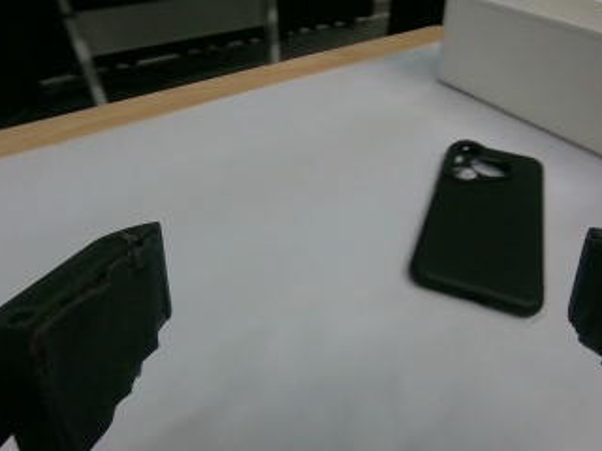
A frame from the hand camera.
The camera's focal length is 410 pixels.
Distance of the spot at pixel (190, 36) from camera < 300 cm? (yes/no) Yes.
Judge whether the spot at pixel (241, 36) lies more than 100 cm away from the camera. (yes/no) Yes.
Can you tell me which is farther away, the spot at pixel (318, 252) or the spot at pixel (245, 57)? The spot at pixel (245, 57).
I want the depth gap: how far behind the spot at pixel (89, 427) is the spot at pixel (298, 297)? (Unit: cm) 17.1 cm.
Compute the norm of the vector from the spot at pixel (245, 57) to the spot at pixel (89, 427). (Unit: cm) 230.2 cm.
